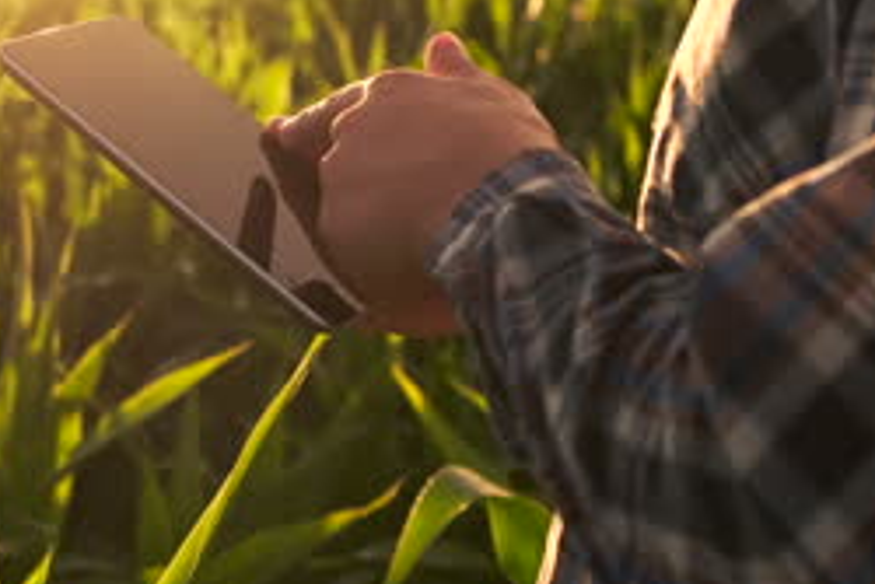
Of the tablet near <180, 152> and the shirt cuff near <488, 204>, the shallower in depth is the shirt cuff.
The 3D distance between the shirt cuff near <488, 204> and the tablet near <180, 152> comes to 34.7cm.
